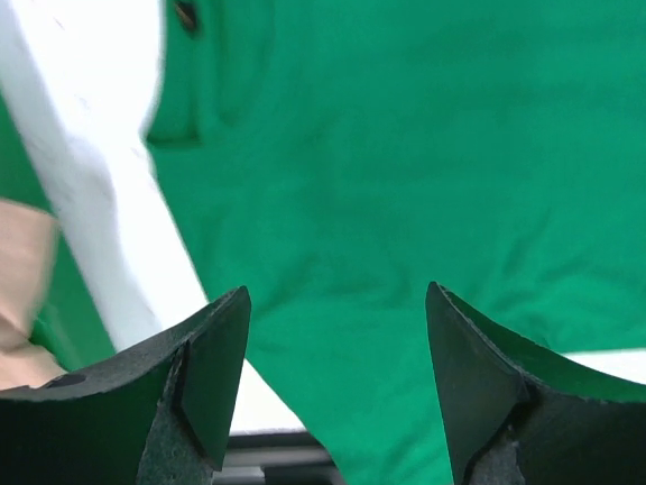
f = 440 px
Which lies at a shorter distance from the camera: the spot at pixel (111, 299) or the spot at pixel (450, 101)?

the spot at pixel (450, 101)

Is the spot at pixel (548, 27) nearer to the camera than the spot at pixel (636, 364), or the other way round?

the spot at pixel (548, 27)

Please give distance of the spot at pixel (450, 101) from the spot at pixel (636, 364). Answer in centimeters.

21.8 cm

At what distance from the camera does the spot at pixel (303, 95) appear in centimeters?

24.4 cm

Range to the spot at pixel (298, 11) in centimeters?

23.2 cm

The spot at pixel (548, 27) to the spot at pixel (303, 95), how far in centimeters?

13.7 cm

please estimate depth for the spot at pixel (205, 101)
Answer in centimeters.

23.8 cm

